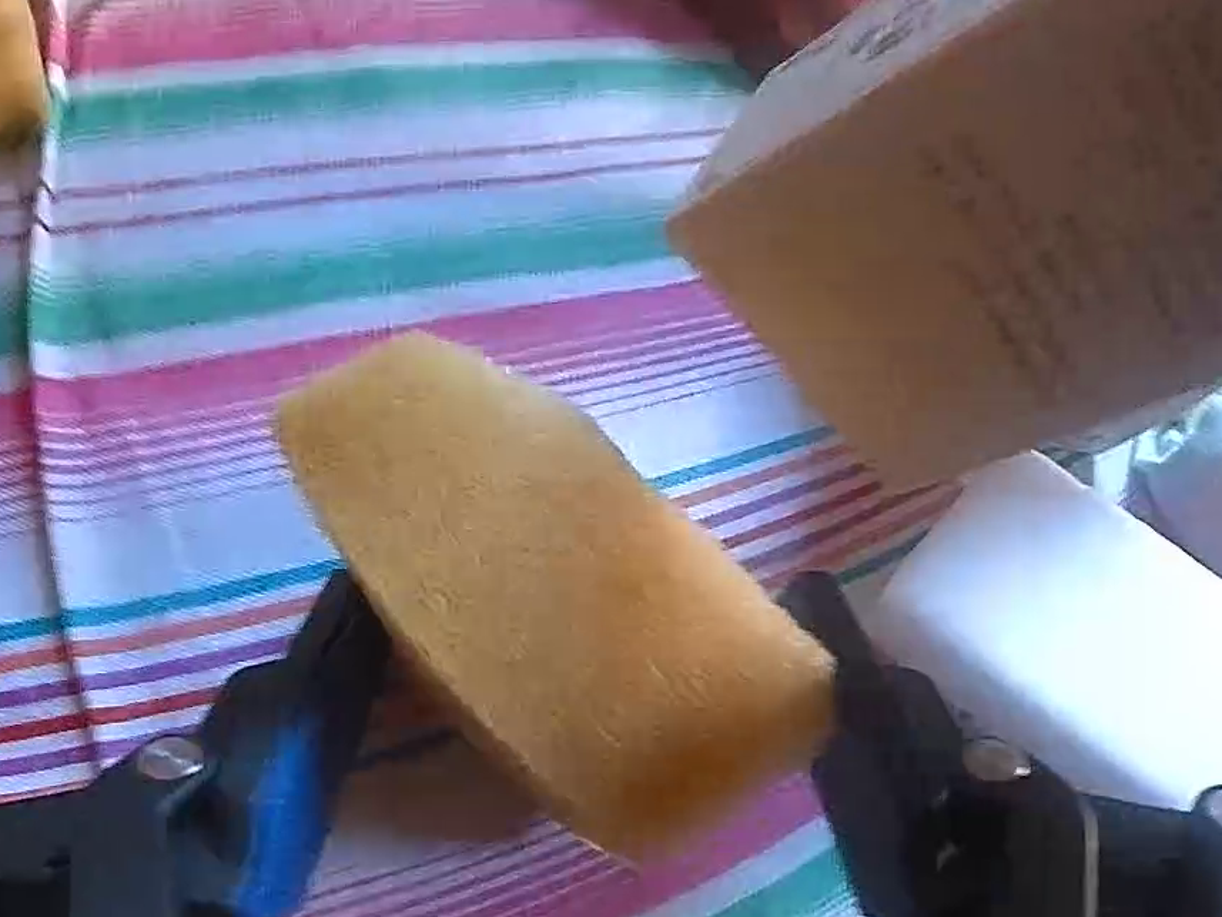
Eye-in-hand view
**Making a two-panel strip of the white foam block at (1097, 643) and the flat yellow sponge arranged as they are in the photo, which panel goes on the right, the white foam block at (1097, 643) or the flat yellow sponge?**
The white foam block

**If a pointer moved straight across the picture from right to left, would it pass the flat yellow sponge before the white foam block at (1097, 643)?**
No

